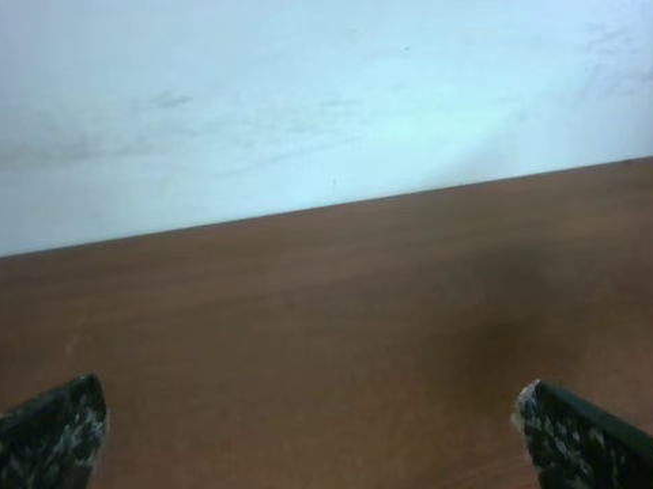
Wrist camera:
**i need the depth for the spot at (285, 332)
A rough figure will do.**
450 mm

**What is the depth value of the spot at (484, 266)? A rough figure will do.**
517 mm

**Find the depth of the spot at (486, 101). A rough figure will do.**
583 mm

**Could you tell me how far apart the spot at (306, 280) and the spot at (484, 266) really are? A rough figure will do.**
209 mm

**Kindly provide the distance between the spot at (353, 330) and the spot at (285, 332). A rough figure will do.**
69 mm

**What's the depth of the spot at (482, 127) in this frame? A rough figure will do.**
605 mm

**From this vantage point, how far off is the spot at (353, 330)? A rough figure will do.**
449 mm

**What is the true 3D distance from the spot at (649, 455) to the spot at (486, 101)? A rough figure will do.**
586 mm

